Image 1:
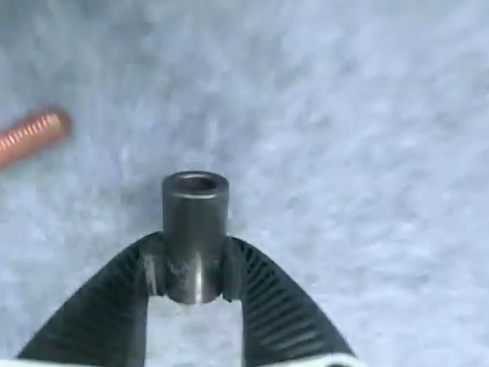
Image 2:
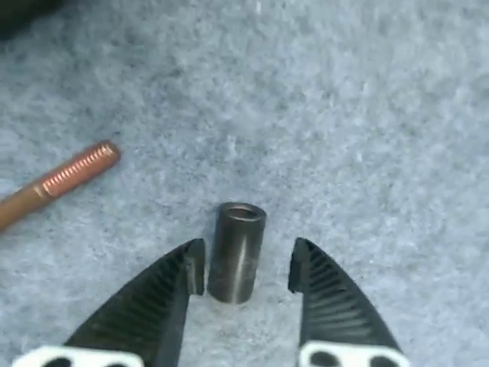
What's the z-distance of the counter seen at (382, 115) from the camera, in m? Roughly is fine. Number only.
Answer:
0.12
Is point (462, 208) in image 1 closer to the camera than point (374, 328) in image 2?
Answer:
no
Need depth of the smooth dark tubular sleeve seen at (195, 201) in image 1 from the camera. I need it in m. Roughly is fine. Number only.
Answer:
0.10
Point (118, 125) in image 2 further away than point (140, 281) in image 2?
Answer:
yes
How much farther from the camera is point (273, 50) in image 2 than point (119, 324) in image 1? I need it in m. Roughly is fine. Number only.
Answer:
0.03
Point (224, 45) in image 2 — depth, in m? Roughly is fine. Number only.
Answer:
0.12
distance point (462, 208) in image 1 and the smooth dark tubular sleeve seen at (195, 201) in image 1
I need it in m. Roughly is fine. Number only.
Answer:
0.08
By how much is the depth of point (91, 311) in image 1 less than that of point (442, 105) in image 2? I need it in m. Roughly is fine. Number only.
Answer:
0.03
